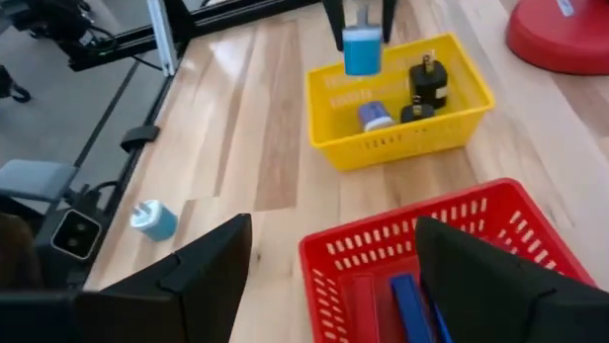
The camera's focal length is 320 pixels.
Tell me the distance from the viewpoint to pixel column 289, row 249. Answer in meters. roughly 0.291 m
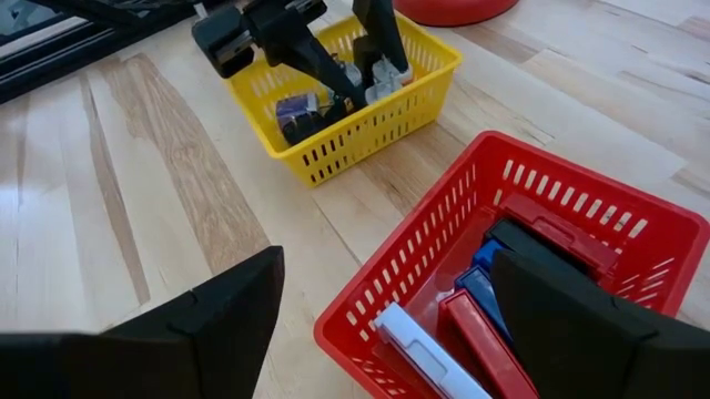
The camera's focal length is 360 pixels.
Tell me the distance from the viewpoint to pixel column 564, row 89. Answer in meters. roughly 0.298 m
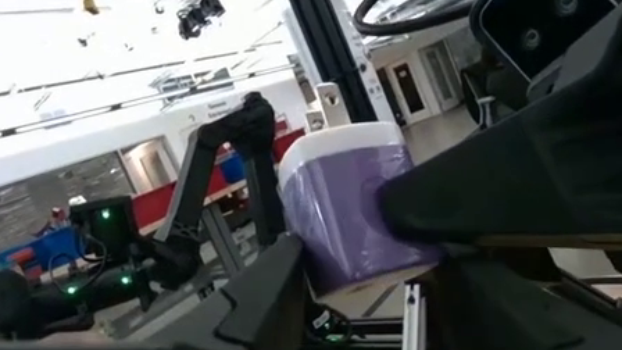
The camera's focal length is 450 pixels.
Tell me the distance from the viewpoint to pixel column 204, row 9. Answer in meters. roughly 4.221 m
